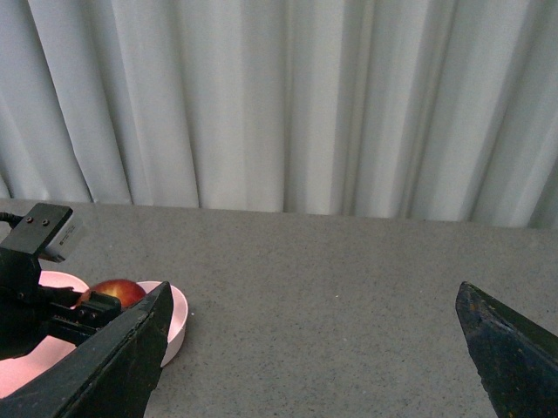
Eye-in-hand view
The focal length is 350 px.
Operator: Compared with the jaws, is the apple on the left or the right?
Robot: left
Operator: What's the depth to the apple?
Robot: 36.8 cm
